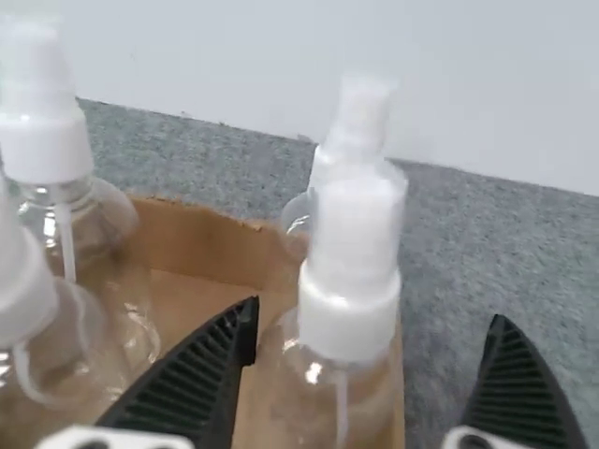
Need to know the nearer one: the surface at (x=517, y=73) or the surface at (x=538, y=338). surface at (x=538, y=338)
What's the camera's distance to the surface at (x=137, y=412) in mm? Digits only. 81
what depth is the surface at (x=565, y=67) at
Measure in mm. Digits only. 295
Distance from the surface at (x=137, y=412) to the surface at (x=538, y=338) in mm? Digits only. 237
